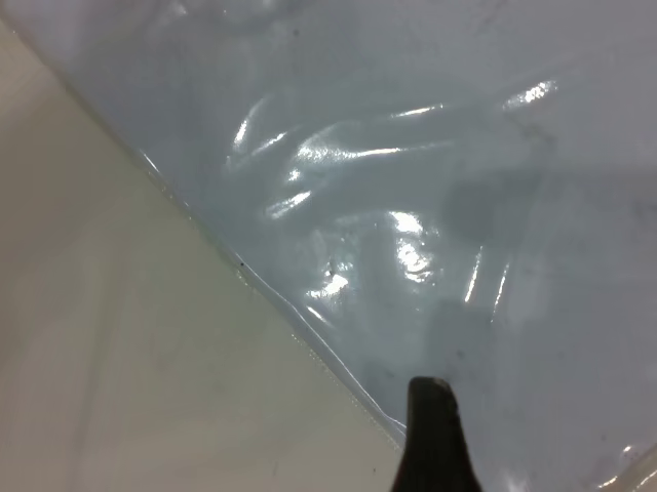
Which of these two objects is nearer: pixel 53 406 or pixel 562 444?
pixel 562 444

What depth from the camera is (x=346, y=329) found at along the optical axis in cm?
25.1

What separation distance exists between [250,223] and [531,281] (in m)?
0.113

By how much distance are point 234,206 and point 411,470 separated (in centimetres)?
18.1

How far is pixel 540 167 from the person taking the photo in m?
0.236

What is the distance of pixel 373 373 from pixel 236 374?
57mm

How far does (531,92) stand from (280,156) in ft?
0.325

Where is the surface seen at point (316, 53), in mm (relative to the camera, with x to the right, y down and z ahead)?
(-2, -79, 250)

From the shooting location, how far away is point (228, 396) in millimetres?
262

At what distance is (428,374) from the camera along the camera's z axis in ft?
0.804

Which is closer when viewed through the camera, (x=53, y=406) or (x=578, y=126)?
(x=578, y=126)

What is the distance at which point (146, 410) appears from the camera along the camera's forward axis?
0.882ft

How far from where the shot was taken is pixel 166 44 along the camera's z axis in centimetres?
26.2

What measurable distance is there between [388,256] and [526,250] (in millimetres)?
52

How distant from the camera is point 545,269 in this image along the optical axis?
23.6 centimetres

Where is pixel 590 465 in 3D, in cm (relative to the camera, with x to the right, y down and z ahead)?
(10.0, 8.1, 23.6)

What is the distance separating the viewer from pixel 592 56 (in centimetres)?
23.2

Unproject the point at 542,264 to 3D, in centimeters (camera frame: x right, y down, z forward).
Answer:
(8.3, 0.5, 23.6)

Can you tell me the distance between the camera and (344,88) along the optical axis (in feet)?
0.813

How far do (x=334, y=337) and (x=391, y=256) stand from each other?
0.040m
